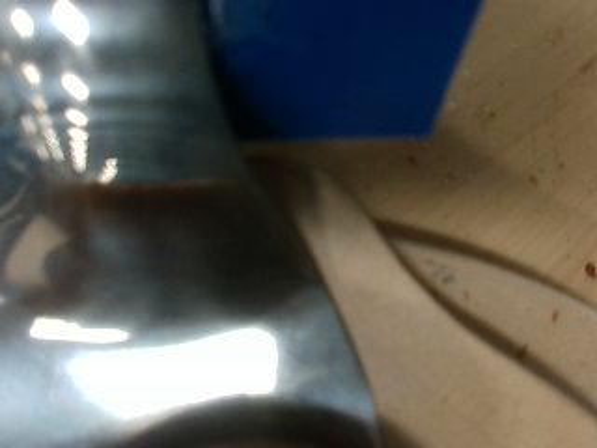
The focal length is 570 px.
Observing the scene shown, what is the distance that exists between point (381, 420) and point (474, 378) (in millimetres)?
13

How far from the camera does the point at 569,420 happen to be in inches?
2.96

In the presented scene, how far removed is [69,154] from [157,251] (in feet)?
0.055

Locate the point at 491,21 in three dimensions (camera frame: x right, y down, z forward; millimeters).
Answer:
(28, -31, 88)

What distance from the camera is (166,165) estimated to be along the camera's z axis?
0.075 metres

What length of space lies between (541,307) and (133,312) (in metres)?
0.052

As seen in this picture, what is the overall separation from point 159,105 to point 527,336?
0.056 m

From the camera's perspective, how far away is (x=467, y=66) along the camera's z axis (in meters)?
0.087

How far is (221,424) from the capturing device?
2.81 inches

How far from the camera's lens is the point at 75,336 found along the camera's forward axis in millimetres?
70

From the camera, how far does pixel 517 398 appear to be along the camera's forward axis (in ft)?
0.244

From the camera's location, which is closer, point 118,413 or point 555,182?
point 118,413

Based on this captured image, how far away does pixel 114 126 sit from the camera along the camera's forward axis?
0.240 ft

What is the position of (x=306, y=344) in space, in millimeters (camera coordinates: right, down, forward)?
(0, 16, 73)

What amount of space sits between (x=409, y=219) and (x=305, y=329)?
2.5cm

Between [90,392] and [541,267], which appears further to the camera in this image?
[541,267]

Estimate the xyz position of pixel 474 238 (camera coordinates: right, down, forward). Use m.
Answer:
(0.026, 0.003, 0.089)

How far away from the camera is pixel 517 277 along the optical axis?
0.244 feet

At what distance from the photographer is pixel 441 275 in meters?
0.073
